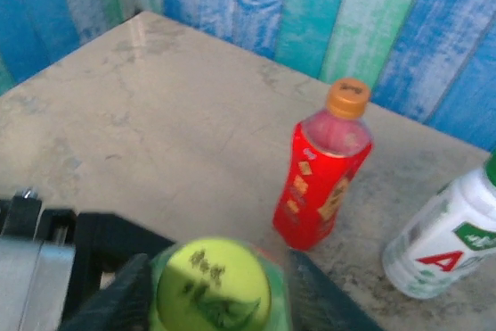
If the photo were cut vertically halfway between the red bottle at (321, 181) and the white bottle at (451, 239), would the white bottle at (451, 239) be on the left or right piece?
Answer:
Right
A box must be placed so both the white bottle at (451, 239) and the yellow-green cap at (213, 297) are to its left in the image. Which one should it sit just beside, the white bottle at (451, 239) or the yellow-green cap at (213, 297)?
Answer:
The white bottle
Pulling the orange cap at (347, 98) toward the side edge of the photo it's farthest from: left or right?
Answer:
Left
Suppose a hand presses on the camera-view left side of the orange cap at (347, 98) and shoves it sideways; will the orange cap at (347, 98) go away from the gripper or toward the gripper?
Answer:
Away from the gripper
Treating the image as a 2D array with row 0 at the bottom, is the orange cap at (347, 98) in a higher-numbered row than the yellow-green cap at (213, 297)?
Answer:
Yes
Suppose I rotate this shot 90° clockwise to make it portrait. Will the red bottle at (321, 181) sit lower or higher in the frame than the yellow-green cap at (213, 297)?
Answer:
Lower
